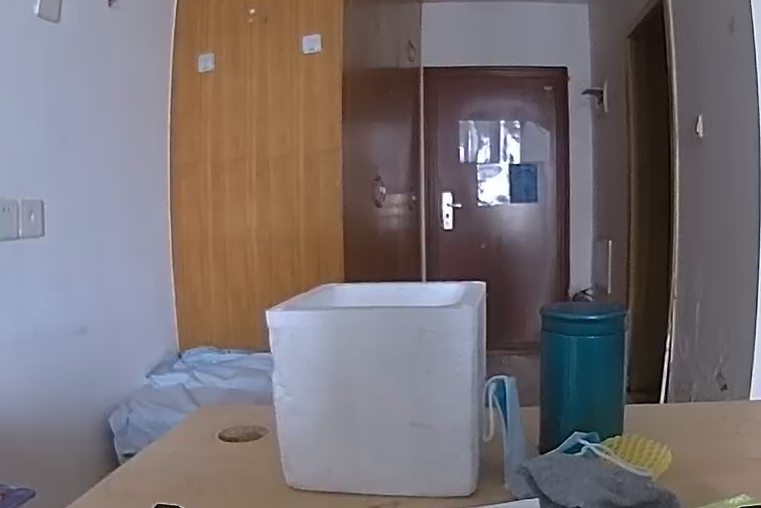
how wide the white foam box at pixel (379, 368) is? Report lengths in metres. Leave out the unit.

0.171

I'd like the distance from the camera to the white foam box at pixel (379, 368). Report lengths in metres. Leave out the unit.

0.477

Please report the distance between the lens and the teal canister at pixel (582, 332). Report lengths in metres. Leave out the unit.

0.538

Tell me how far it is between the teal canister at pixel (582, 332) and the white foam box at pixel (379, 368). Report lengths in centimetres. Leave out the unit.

18.6

